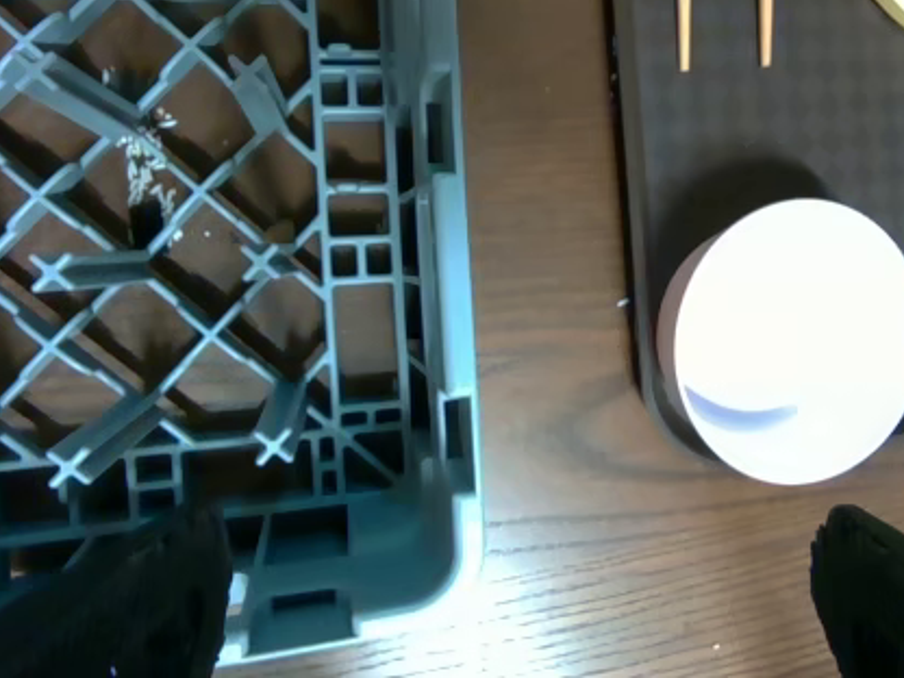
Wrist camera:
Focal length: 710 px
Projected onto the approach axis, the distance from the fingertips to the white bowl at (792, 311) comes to twenty-three centimetres.
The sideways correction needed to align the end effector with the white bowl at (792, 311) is thirteen centimetres right.
